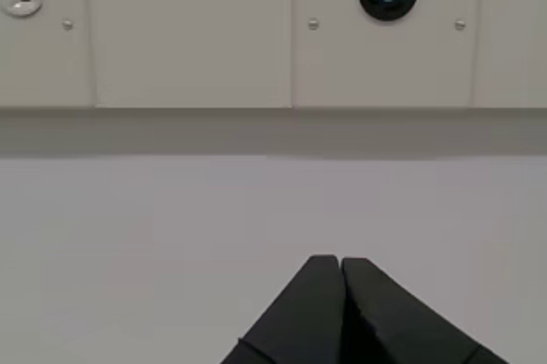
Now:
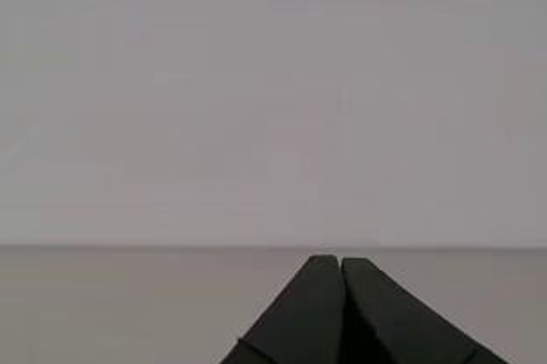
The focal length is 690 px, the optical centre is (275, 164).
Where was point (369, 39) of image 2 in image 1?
[364, 207]
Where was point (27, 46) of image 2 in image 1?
[29, 215]
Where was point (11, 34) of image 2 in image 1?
[14, 203]
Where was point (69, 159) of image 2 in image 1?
[65, 325]
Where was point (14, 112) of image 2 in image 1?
[13, 278]
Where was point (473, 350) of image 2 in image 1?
on the gripper
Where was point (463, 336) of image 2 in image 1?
on the gripper
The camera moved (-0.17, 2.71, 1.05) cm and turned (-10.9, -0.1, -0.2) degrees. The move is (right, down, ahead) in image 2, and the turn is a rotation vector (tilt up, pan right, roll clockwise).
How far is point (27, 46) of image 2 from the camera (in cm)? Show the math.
Match in image 1: (29, 215)
Lens distortion: small
Without the rotation = (29, 215) rotated by (10.9, 0.1, 0.2) degrees = (29, 82)
Disparity in y = 82 - 46 = 36 px
Pixels from centre = 82 - 164 = -82 px
Depth = (focal length × move down - pixels from centre × move ahead) / disparity = (690 × 2.71 - (-82) × 1.05) / 36 = (1869.9 - (-86.1)) / 36 = 1956 / 36 = 54.3 cm
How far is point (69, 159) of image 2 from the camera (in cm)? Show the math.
Match in image 1: (65, 325)
Lens distortion: small
Without the rotation = (65, 325) rotated by (10.9, 0.1, 0.2) degrees = (71, 190)
Disparity in y = 190 - 159 = 31 px
Pixels from centre = 190 - 164 = 26 px
Depth = (focal length × move down - pixels from centre × move ahead) / disparity = (690 × 2.71 - 26 × 1.05) / 31 = (1869.9 - 27.3) / 31 = 1842.6 / 31 = 59.4 cm
